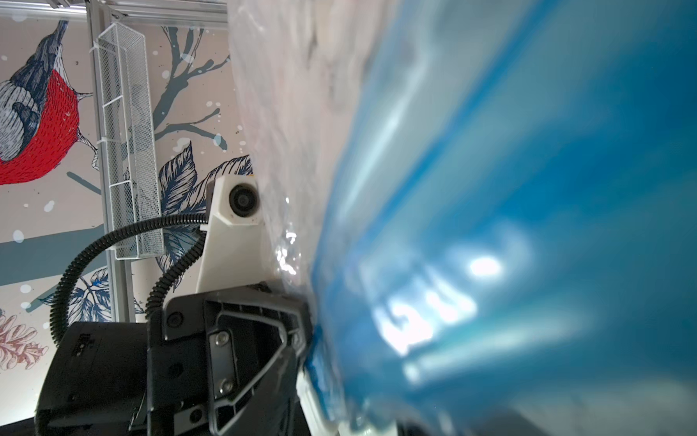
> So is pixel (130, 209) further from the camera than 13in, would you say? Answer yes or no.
Yes
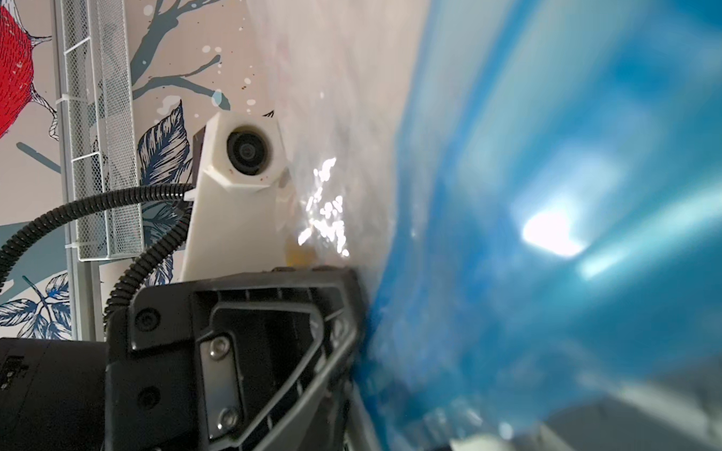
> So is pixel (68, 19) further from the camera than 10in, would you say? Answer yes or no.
Yes
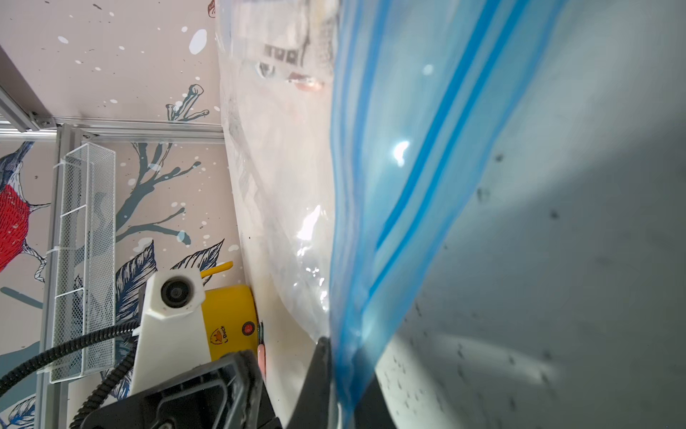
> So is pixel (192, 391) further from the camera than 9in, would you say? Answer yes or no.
No
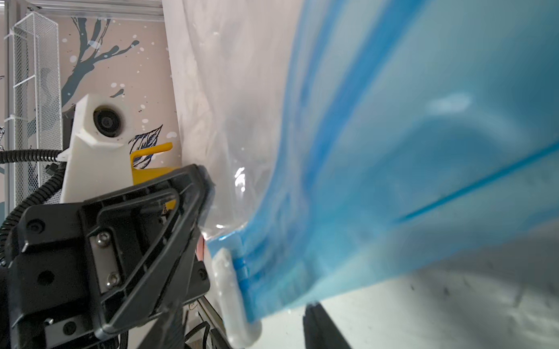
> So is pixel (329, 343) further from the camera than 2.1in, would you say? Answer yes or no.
Yes
